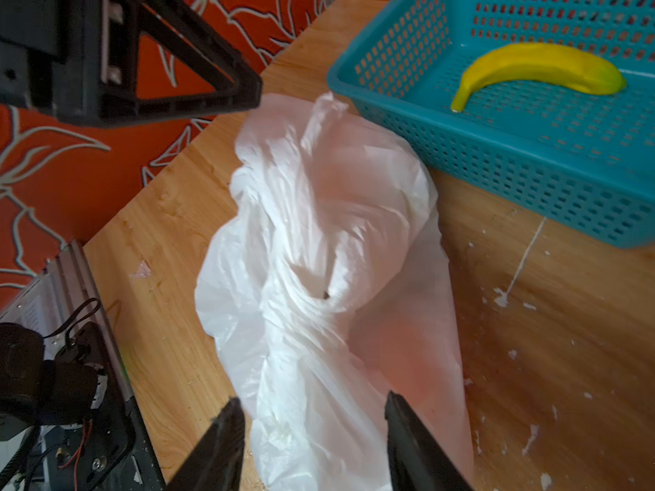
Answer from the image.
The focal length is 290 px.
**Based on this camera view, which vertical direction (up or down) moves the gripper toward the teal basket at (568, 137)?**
up

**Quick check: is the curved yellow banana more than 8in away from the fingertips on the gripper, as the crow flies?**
yes

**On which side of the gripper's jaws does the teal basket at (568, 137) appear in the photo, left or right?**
right

